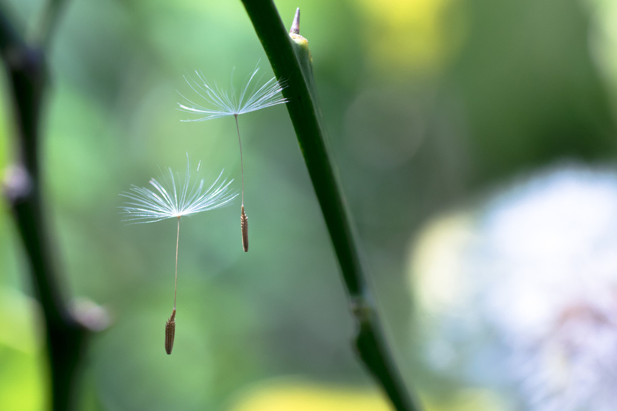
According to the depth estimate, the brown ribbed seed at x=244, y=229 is 63 mm from the camera.
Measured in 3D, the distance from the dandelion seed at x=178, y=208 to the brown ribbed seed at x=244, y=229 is 16 mm.
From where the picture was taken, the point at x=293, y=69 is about 59 mm away.
